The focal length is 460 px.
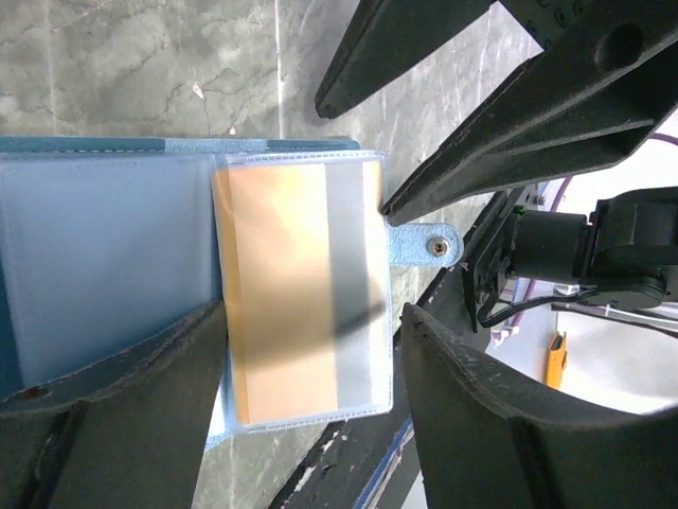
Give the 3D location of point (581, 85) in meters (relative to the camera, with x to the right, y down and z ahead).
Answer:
(0.055, -0.038, 0.104)

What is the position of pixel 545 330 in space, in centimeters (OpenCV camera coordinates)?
(31.8, 11.7, 70.9)

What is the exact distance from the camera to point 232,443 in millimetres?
169

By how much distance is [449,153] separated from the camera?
0.130 metres

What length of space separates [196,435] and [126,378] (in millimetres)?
41

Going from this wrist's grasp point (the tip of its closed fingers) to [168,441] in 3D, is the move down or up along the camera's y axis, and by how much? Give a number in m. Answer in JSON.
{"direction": "down", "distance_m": 0.022}

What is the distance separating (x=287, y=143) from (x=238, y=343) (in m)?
0.075

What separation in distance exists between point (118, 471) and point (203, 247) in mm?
74

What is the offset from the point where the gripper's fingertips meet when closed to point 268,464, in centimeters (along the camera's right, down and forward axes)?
(-2.0, 6.9, 4.0)

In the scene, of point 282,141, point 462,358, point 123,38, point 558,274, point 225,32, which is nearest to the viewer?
point 462,358

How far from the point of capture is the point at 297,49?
170 mm

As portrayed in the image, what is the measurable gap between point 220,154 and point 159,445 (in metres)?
0.083

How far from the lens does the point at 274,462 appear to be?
192 mm

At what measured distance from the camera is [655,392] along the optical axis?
0.938 meters

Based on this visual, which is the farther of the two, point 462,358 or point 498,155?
point 498,155

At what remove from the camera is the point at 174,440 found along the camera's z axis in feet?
0.328

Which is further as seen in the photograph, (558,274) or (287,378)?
(558,274)

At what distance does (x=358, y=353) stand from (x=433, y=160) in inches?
2.71

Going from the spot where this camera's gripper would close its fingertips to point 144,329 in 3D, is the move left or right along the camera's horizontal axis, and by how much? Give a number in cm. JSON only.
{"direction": "left", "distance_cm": 4.5}

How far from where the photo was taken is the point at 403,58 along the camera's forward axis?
164 millimetres

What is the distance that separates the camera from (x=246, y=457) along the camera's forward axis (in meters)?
0.177

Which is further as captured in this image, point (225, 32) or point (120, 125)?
point (225, 32)

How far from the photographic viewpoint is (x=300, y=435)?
20.5cm

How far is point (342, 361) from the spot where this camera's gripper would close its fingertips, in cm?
2.2

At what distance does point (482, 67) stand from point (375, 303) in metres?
0.252

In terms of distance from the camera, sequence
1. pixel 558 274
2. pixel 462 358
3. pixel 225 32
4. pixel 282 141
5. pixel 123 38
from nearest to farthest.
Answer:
pixel 462 358, pixel 123 38, pixel 225 32, pixel 282 141, pixel 558 274

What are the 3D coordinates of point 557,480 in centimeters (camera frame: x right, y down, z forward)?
(2.5, 2.6, 5.3)
